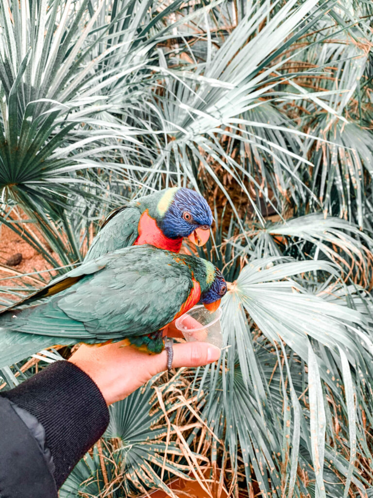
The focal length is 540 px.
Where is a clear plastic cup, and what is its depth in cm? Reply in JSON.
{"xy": [201, 326], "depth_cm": 54.8}
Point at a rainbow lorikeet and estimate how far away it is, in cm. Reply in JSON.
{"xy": [155, 222], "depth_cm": 56.3}
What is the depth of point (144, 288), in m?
0.428
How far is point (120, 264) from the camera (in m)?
0.441
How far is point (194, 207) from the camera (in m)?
0.544
